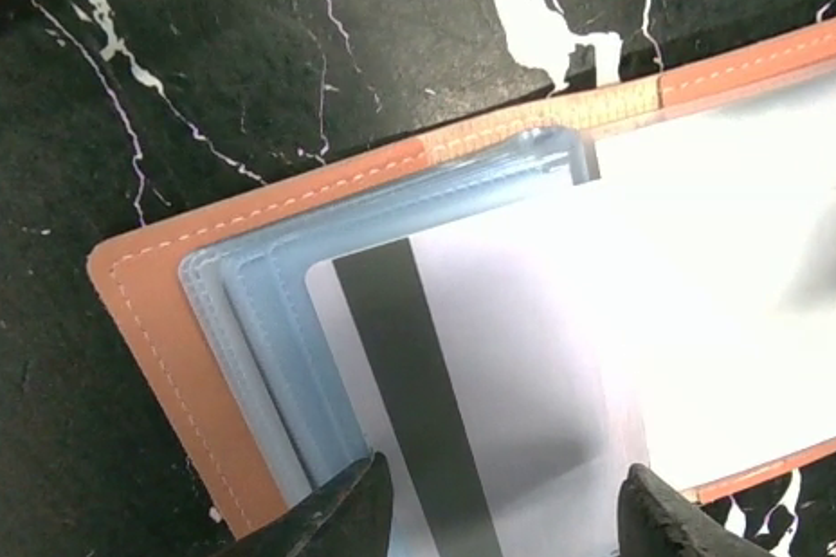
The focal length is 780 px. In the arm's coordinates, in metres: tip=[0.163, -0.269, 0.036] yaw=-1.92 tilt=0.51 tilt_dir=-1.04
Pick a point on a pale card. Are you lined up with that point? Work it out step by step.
Pale card: pixel (517, 392)
Where the gripper would land: (481, 446)
Error right in the image ≈ 0.008 m
Error up in the image ≈ 0.011 m
Image right, in the arm's axes = (cos(yaw), sin(yaw)) = (cos(-1.92), sin(-1.92)) = (-0.342, -0.940)
Image up, in the arm's axes = (-sin(yaw), cos(yaw)) = (0.940, -0.342)
Move = error right × image right + error up × image up = 0.008 × (-0.342, -0.940) + 0.011 × (0.940, -0.342) = (0.008, -0.011) m
New position = tip + move = (0.163, -0.269) + (0.008, -0.011) = (0.171, -0.280) m
Distance to move = √(0.008² + (-0.011)²) = 0.014 m
Lined up (within 0.02 m)? 0.014 < 0.02, so yes
